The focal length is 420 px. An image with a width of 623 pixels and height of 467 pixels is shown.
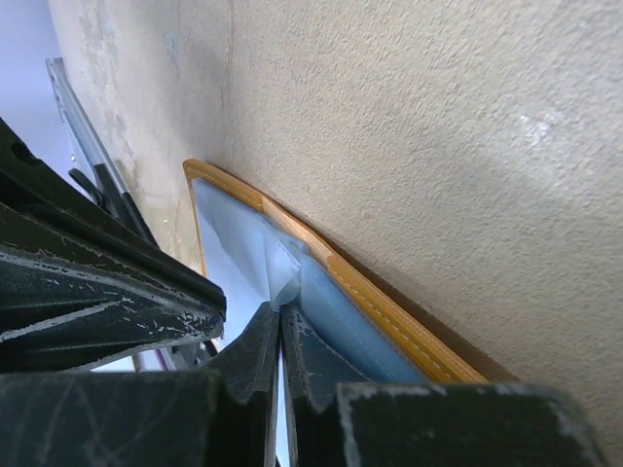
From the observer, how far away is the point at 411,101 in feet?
0.267

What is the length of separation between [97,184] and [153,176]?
186mm

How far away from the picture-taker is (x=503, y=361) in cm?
8.3

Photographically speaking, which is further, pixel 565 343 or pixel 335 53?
pixel 335 53

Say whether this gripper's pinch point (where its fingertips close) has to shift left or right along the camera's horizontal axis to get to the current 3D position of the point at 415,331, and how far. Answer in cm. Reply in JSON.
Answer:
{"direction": "right", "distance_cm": 3.3}

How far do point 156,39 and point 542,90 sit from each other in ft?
0.570

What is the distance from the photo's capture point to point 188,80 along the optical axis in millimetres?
170

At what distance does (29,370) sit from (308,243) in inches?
3.89

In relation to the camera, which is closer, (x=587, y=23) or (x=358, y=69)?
(x=587, y=23)

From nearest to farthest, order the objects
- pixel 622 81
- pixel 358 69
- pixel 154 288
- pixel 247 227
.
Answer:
1. pixel 622 81
2. pixel 358 69
3. pixel 154 288
4. pixel 247 227

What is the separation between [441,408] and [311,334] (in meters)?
0.075

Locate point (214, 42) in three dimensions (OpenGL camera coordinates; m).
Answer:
(-0.033, 0.064, -0.140)

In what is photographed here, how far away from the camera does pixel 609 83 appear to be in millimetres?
55

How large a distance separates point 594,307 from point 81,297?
0.126m

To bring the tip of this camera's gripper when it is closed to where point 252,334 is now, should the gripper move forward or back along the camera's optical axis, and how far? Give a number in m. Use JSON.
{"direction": "back", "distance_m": 0.044}

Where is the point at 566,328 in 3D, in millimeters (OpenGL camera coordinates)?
(41, -15, -70)

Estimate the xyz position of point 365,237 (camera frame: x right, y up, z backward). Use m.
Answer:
(0.013, -0.001, -0.106)

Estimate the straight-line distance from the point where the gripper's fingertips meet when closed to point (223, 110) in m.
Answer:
0.076

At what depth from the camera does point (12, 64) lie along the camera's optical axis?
483 mm

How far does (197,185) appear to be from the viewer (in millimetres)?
173

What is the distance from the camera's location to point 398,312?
98 mm

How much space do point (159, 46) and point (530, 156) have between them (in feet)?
0.562

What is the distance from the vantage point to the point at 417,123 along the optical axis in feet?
0.269

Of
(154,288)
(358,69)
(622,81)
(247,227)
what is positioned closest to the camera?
(622,81)

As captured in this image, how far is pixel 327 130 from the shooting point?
10.6 cm

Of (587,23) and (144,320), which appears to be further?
(144,320)

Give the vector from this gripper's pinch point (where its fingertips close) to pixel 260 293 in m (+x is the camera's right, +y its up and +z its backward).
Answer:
(-0.009, 0.006, -0.010)
